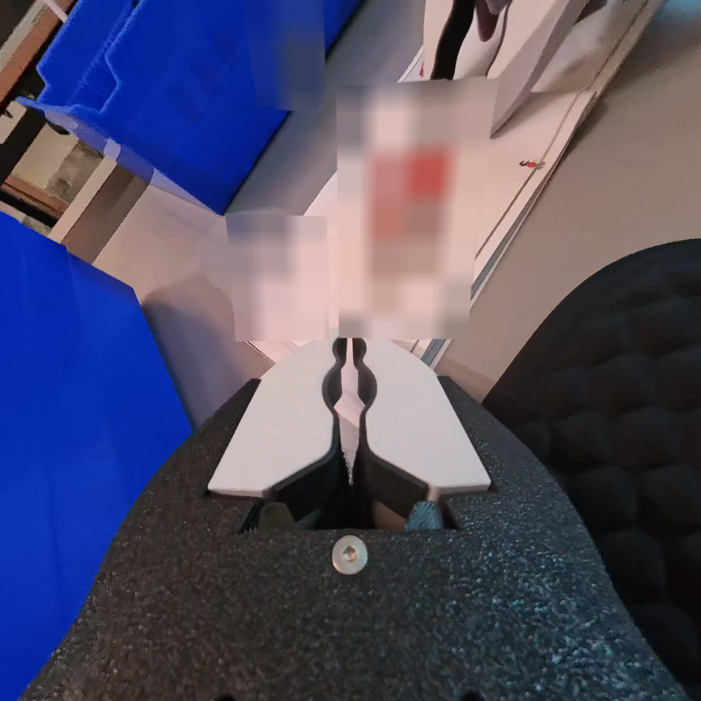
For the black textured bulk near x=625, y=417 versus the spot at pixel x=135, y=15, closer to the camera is the black textured bulk near x=625, y=417.
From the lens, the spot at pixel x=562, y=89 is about 0.15 meters away.
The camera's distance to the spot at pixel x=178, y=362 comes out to 0.22 meters.
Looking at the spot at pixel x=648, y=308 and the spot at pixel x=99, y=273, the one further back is the spot at pixel x=99, y=273.
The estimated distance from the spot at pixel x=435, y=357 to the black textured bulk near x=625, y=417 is 0.07 meters.
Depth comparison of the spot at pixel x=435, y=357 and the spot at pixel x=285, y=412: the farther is the spot at pixel x=435, y=357.
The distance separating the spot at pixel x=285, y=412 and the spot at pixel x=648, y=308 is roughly 0.12 meters.
